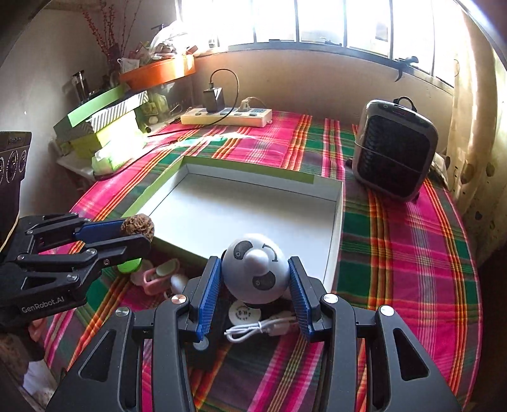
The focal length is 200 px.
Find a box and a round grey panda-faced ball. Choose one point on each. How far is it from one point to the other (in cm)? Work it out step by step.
Box: at (203, 203), depth: about 25.9 cm
Round grey panda-faced ball: at (256, 273), depth: about 10.5 cm
Offset in the image plane: about 8.2 cm
Depth offset = 25.9 - 10.5 = 15.4 cm
Total distance = sqrt(offset in the image plane^2 + depth offset^2) = sqrt(8.2^2 + 15.4^2) = 17.4 cm
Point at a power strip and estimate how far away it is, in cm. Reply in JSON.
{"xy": [256, 118], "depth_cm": 41.8}
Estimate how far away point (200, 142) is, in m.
0.398
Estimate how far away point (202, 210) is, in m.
0.251
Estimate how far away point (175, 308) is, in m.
0.071
